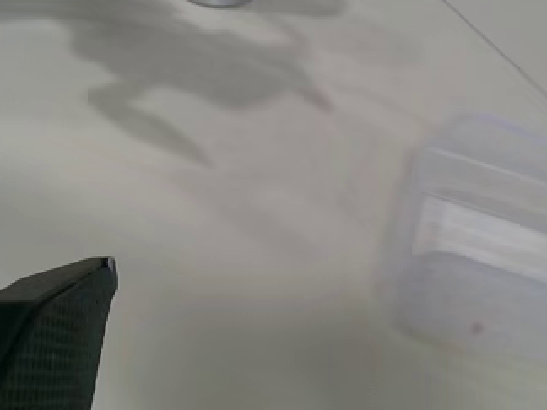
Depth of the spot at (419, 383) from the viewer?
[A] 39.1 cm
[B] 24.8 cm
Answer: B
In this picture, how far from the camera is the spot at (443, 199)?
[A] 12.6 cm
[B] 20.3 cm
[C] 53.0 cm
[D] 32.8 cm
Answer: D
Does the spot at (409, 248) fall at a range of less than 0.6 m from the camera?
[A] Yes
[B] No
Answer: A
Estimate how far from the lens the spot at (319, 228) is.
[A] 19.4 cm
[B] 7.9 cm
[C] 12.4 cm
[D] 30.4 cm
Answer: D
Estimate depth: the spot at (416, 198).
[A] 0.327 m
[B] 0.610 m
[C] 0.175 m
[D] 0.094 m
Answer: A
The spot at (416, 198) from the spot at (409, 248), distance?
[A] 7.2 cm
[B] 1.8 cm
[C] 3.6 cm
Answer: C
